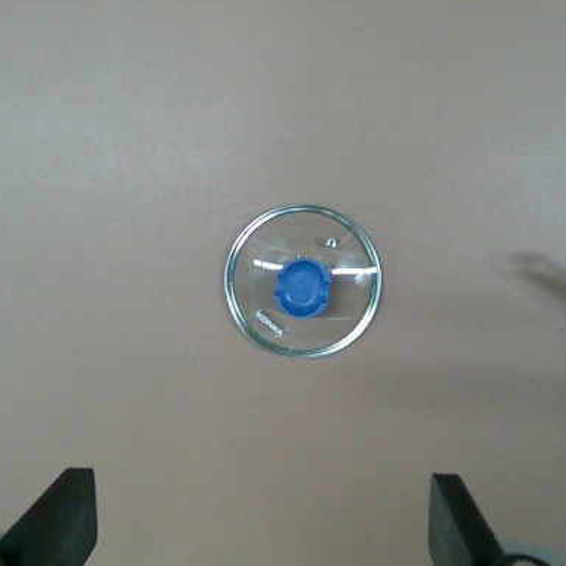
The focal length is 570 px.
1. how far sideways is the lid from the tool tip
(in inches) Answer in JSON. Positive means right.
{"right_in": 0.5}
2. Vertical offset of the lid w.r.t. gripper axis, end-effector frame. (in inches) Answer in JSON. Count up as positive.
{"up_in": 1.3}
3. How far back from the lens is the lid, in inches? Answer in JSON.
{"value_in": 22.8}
